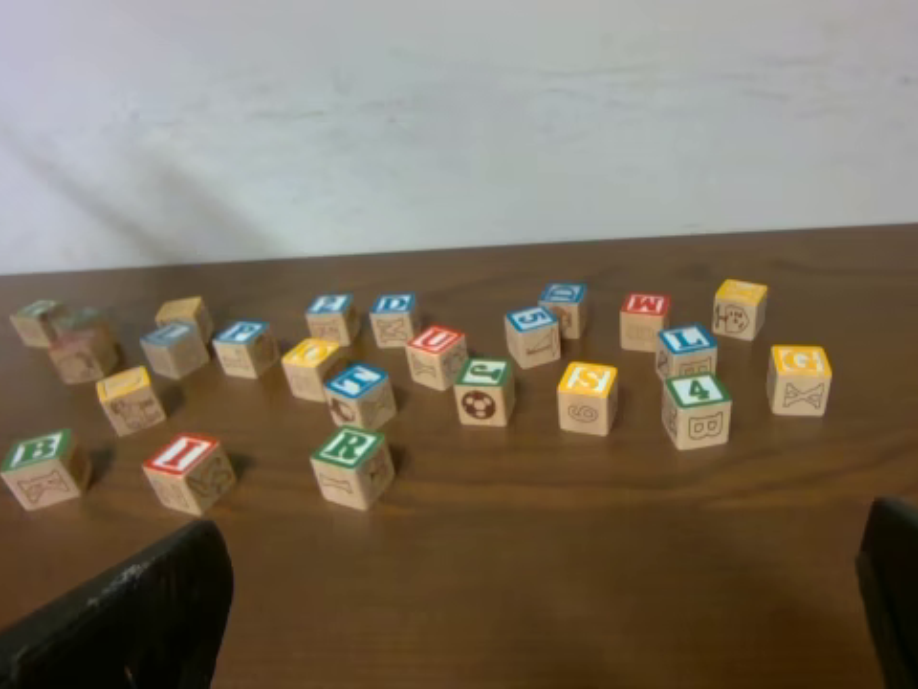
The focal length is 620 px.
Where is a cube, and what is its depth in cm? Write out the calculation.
Location: (46, 467)
Opposite edges: (36, 438), (55, 503)
Span in the image = sqrt((55 - 36)^2 + (503 - 438)^2) = 68 px
Actual span ≈ 3.9 cm
Distance = focal length * actual span / span in the image = 620 * 3.9 / 68 = 35.6 cm
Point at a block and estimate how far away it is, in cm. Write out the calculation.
Location: (190, 475)
Opposite edges: (159, 500), (221, 448)
Span in the image = sqrt((221 - 159)^2 + (500 - 448)^2) = 81 px
Actual span ≈ 4.4 cm
Distance = focal length * actual span / span in the image = 620 * 4.4 / 81 = 33.7 cm
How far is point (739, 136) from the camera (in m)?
0.556
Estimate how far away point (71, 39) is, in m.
0.543
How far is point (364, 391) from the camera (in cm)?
37.3
